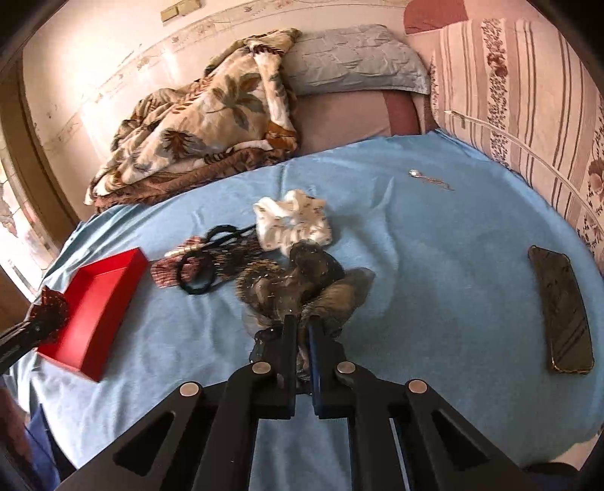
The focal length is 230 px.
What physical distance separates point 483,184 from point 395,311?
1.010ft

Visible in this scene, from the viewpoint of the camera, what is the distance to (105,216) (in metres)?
0.580

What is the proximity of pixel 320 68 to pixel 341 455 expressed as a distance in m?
0.663

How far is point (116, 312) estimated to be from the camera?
0.837 ft

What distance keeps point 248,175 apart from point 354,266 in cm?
38.7

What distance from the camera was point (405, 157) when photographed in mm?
407

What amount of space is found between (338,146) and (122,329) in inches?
24.19

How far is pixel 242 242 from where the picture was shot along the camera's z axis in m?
0.275

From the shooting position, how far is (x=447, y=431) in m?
0.044

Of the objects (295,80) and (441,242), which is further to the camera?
(295,80)

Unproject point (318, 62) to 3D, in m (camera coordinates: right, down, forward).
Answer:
(0.049, -0.477, 0.407)

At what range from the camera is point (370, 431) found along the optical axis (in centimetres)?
4.7

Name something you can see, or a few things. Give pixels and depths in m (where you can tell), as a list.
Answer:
- dark phone (562, 309)
- small silver pin (430, 179): 0.329 m
- grey pillow (350, 56)
- white dotted scrunchie (292, 223): 0.264 m
- grey-brown gauzy scrunchie (302, 279)

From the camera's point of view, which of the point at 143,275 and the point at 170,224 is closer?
the point at 143,275

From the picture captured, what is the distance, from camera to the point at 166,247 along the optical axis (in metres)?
0.372

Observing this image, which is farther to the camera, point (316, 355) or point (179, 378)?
point (179, 378)

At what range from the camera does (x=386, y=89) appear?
0.461 meters

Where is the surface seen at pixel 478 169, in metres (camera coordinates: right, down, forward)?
(0.353, -0.178, 0.324)
